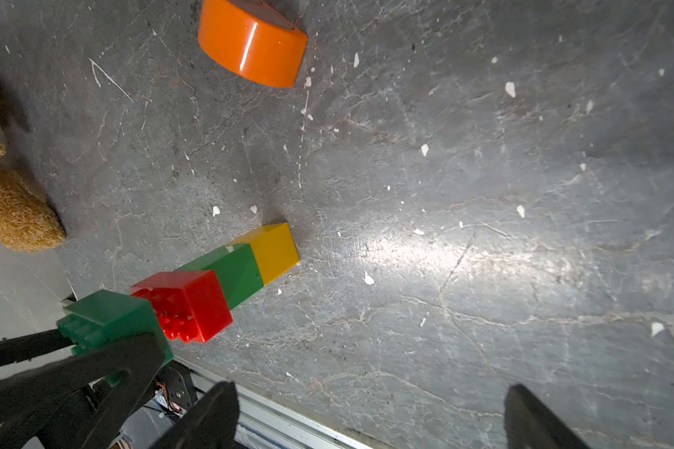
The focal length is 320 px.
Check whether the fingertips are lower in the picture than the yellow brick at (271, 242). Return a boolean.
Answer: True
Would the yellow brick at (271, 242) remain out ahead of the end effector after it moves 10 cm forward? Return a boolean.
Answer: True
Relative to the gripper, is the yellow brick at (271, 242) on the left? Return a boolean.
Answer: True
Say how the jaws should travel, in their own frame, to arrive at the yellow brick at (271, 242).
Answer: Left 7.8 cm, down 3.7 cm, forward 14.3 cm
